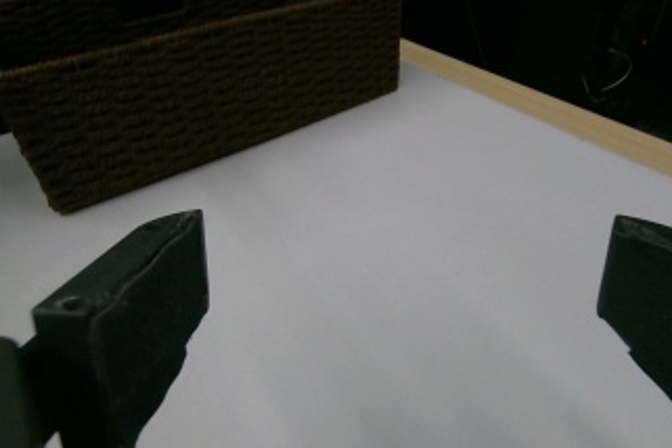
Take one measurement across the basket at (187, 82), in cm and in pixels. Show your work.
Real size ≈ 36.9 cm
Edges: (1, 111), (397, 43)
Apparent size = sqrt((397 - 1)^2 + (111 - 43)^2) = 402 px
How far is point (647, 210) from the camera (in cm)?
36.2
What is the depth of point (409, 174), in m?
0.41
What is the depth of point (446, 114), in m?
0.49
